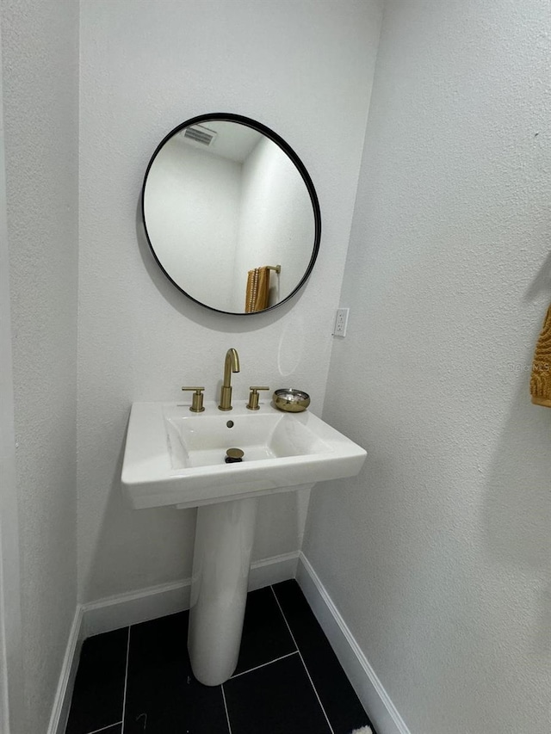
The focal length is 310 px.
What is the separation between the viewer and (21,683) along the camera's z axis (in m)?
0.55

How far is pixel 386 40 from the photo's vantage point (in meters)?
1.00

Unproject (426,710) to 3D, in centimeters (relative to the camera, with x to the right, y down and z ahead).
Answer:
(38, 86, 78)

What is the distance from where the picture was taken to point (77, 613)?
1027mm

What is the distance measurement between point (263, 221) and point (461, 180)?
56 centimetres

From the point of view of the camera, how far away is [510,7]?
2.13 feet

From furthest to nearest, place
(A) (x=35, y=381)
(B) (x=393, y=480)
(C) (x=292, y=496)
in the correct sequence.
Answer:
(C) (x=292, y=496)
(B) (x=393, y=480)
(A) (x=35, y=381)

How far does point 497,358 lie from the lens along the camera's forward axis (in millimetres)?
651

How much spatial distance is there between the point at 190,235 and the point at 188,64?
1.47ft

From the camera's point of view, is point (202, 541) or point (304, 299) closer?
point (202, 541)

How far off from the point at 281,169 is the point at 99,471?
1.14 metres

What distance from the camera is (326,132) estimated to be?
104 centimetres

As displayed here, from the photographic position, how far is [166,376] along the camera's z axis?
101cm

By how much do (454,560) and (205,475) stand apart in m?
0.62

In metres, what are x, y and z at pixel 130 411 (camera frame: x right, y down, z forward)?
(-0.45, 0.14, 0.96)

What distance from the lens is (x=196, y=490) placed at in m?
0.66

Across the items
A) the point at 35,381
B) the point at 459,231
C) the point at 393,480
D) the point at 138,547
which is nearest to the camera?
the point at 35,381

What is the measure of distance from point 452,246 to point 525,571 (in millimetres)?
710

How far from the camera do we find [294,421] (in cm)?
103

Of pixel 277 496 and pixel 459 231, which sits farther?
pixel 277 496

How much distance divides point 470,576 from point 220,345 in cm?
90

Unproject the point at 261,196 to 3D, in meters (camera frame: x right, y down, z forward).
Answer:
(-0.05, -0.55, 1.01)

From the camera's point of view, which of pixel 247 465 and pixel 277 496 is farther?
pixel 277 496
